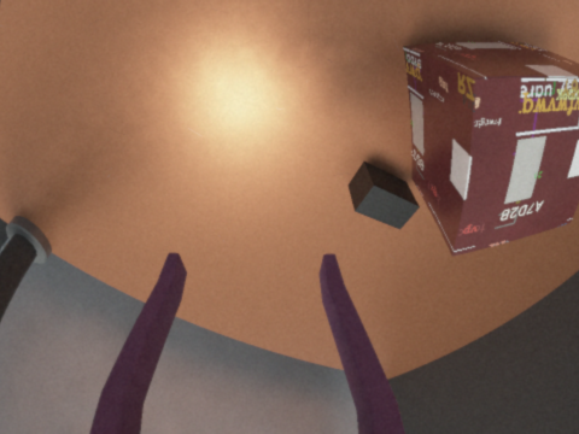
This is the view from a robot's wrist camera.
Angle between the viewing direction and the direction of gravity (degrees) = 41 degrees
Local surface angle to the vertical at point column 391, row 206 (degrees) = 90 degrees
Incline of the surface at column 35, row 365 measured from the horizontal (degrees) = 90 degrees
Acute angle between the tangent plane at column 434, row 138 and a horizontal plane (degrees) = 90 degrees
